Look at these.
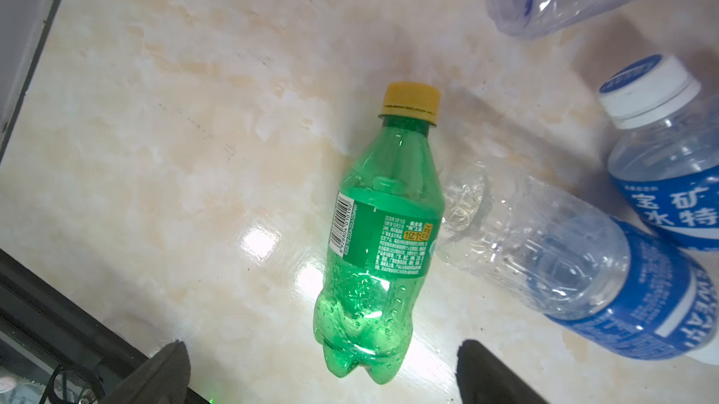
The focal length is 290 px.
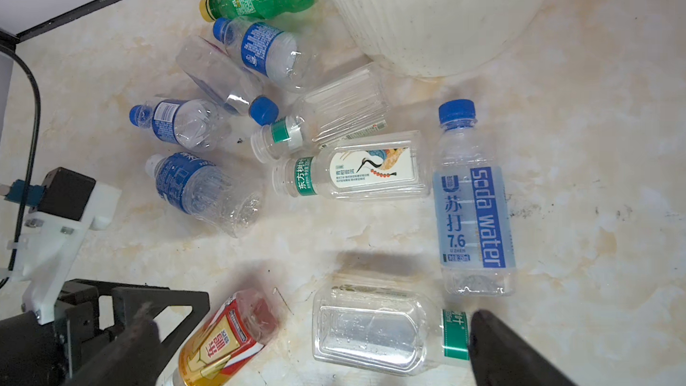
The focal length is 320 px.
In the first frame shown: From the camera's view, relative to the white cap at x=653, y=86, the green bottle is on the left.
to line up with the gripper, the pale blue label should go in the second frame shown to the left.
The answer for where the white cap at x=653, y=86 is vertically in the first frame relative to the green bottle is up.
